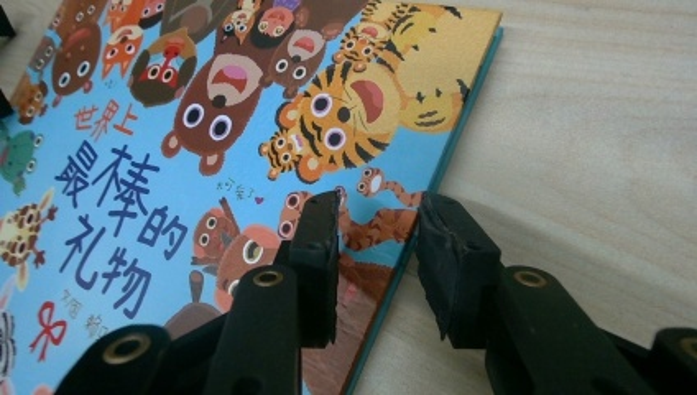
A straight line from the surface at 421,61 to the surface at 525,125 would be 0.040 m long.
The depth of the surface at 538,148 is 0.113 m.
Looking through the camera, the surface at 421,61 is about 0.114 m away.
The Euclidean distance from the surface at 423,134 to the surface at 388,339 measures 0.069 m.
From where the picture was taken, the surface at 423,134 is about 0.122 m away.
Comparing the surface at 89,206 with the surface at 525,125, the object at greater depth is the surface at 89,206.
